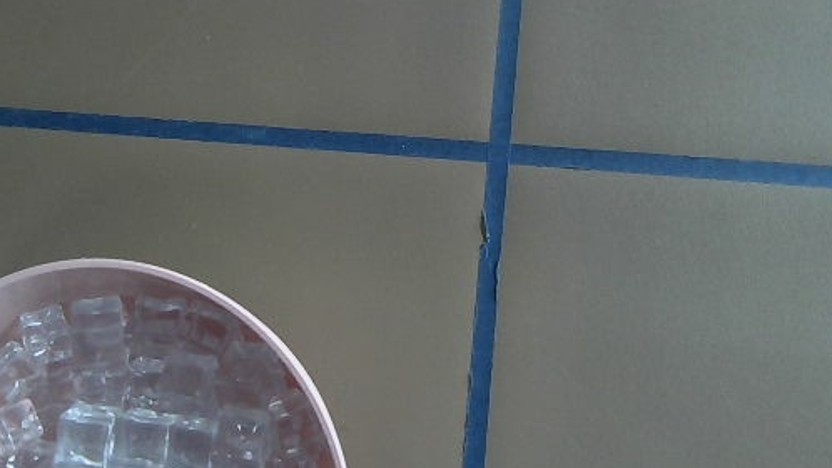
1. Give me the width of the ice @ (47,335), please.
21 mm
